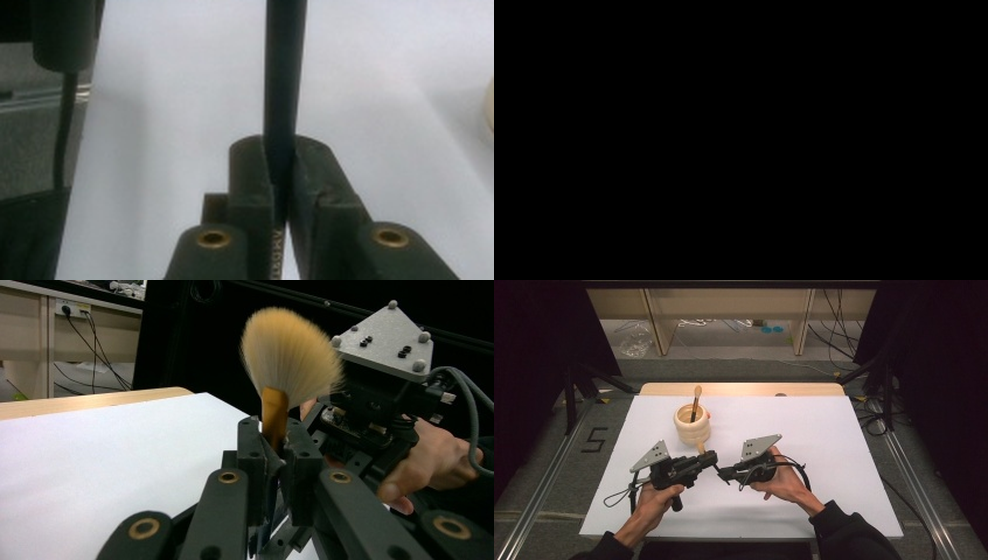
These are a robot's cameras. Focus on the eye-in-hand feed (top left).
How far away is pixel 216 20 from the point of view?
0.39 m

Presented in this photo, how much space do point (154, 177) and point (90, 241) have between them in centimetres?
5.4

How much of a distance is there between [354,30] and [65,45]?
26.9 centimetres

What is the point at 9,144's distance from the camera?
3.780 feet

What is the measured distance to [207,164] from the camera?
27.1cm

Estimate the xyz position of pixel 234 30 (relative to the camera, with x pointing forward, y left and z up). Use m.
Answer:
(0.376, 0.012, 0.097)

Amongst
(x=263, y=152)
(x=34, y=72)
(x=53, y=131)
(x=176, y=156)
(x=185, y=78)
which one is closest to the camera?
(x=263, y=152)

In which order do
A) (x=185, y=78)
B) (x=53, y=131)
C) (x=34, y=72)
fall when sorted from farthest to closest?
1. (x=34, y=72)
2. (x=53, y=131)
3. (x=185, y=78)

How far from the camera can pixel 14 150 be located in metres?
1.14

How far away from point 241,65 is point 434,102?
5.76 inches

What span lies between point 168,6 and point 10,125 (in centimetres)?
101.1

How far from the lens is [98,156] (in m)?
0.28

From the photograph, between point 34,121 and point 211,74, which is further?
point 34,121

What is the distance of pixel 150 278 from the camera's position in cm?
22.0

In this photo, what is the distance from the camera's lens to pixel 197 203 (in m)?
0.25

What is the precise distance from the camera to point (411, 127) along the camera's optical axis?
0.29 m

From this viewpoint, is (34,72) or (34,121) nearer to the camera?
(34,121)

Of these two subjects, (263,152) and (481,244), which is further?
(481,244)

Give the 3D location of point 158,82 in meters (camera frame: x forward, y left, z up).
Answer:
(0.328, 0.069, 0.045)

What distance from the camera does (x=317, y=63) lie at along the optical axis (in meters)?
0.34

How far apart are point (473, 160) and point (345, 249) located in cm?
23.4

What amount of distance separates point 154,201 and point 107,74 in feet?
0.44

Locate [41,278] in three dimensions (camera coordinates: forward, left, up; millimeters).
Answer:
(311, 154, -104)
